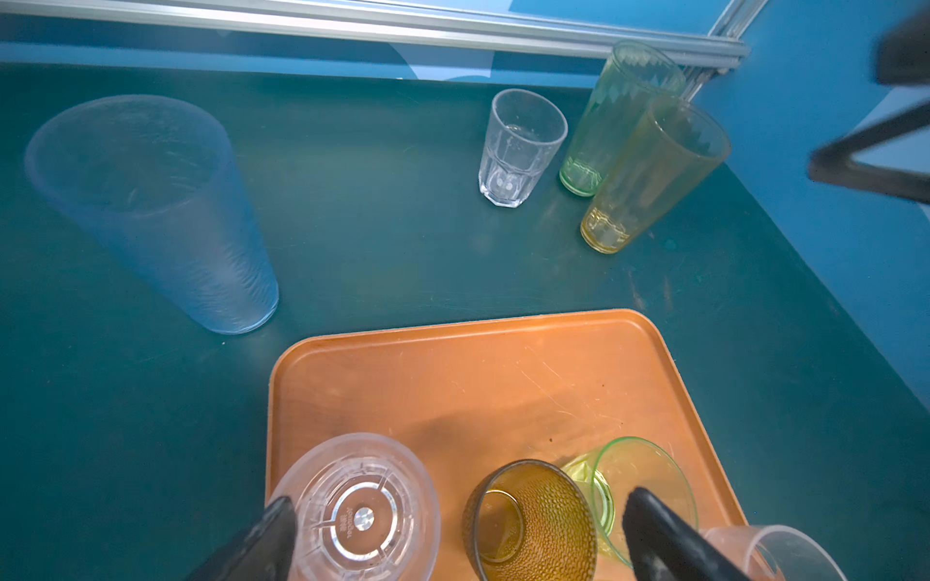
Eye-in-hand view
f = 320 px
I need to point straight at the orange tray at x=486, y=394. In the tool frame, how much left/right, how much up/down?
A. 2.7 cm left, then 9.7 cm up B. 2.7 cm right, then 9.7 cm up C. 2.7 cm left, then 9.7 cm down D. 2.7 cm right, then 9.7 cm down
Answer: D
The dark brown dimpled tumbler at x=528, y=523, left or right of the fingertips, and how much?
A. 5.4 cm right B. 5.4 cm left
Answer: A
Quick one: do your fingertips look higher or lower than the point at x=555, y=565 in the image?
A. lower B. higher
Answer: B
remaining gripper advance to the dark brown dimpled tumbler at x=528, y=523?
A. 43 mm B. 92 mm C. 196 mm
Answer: B
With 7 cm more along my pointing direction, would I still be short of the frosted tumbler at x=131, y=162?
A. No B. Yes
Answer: B
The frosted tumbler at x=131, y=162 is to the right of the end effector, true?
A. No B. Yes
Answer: A
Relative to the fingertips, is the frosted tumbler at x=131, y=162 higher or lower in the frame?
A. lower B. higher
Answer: B
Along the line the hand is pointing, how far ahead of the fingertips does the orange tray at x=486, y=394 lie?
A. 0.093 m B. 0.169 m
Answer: B
